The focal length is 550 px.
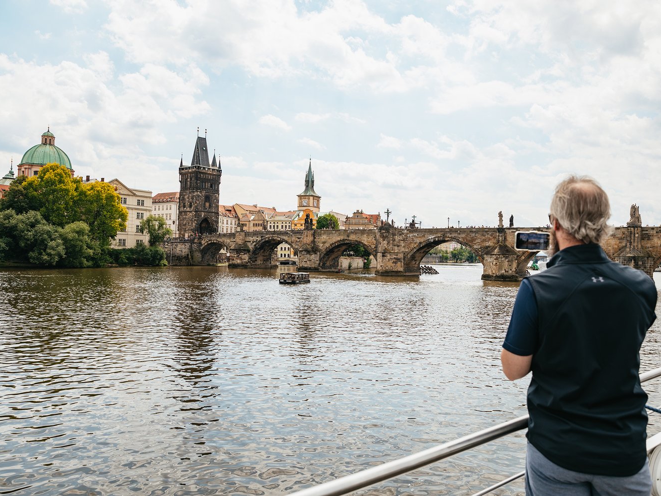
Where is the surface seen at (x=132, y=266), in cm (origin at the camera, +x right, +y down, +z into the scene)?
(-2558, 238, 7076)

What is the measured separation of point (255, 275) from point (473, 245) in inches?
948

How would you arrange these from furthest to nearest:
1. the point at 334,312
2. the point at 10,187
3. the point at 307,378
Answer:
1. the point at 10,187
2. the point at 334,312
3. the point at 307,378

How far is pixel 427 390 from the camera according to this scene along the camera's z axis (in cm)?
1167

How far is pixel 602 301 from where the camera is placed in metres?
2.20

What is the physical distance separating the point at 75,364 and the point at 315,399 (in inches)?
243

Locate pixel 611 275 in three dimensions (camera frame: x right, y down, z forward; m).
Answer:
(1.14, 0.11, 2.22)

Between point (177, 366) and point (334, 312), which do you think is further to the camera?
point (334, 312)

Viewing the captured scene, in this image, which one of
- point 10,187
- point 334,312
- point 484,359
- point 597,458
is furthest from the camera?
point 10,187

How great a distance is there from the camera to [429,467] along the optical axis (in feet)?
26.4

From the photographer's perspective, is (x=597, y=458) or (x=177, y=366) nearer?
(x=597, y=458)

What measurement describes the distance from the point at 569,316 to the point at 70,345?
15804mm

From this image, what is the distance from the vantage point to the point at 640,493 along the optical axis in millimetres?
2225

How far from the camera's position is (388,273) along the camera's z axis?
6311 cm

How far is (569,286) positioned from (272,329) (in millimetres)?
17923

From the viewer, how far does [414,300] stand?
3261 cm

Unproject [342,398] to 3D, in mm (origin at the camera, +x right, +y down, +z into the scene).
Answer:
(246, 3016, 10936)

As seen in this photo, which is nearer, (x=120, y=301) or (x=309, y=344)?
(x=309, y=344)

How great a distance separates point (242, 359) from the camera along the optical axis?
560 inches

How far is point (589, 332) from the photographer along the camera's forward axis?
222 centimetres

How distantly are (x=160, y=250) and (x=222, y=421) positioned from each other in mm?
70294

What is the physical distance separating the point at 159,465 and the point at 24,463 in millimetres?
1871

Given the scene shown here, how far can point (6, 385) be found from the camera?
11237 mm
